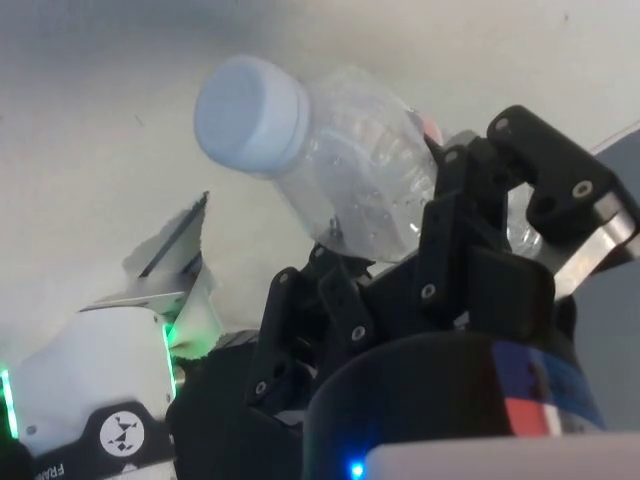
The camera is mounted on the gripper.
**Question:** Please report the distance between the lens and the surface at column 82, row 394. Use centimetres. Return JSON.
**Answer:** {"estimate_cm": 51.6}

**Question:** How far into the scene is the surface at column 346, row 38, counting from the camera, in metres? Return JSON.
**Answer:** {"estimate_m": 0.324}

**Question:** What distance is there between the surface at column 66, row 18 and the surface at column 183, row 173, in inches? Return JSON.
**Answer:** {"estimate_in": 6.1}

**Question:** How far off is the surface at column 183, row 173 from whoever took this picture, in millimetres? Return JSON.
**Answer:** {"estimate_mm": 400}

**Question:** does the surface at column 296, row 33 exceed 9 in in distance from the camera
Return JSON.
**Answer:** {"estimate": true}

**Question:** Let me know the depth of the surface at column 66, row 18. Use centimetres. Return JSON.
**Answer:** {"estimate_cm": 25.1}

